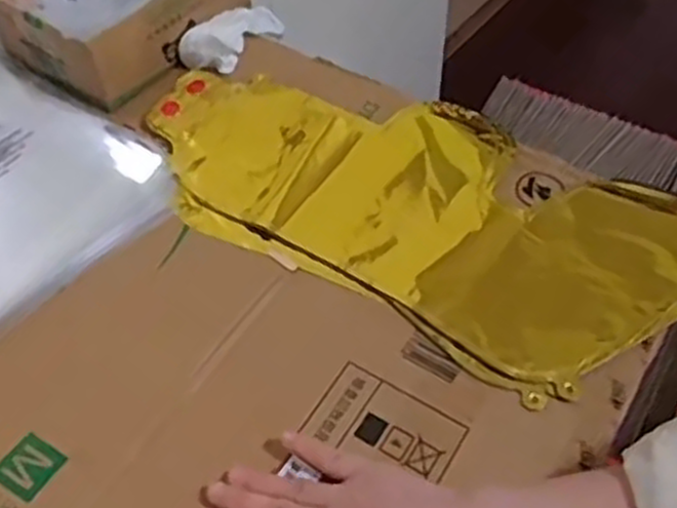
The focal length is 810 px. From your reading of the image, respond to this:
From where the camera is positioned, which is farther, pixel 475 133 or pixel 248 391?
pixel 475 133

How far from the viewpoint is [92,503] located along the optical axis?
487 mm

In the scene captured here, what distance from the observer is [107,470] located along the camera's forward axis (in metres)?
0.498

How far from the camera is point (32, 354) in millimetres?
542

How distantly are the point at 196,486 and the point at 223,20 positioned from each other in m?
0.412

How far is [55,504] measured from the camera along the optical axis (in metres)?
0.487

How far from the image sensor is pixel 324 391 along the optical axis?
52.4cm

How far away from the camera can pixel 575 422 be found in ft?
1.670

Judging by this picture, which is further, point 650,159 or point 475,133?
point 650,159

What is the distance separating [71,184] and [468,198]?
298mm

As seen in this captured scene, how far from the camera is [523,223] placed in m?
0.602

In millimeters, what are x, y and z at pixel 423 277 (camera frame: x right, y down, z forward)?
(59, 16, 565)

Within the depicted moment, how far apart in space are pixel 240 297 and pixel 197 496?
14.1 centimetres

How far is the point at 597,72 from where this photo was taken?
6.077 feet

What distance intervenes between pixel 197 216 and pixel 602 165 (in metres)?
0.606

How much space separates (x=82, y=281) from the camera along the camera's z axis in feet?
1.881

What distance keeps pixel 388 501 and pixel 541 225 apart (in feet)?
0.827

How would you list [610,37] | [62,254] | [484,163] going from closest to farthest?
[62,254], [484,163], [610,37]

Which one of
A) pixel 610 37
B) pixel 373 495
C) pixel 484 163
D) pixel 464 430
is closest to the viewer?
pixel 373 495

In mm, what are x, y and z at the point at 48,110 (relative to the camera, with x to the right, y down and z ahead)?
(-234, -116, 673)

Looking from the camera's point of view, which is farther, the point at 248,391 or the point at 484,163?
the point at 484,163

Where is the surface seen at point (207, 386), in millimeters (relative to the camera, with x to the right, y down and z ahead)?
(-83, 85, 526)

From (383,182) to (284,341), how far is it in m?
0.157
